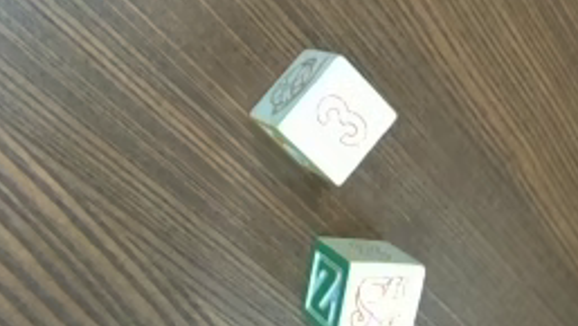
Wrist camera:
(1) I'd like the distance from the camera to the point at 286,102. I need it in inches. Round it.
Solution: roughly 9 inches
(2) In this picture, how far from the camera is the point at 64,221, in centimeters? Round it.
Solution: roughly 23 centimeters
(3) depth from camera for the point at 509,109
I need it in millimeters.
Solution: roughly 286 millimeters
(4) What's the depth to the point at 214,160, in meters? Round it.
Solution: roughly 0.25 meters
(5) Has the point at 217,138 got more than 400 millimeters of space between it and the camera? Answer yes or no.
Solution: no
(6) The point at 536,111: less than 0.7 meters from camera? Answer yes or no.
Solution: yes
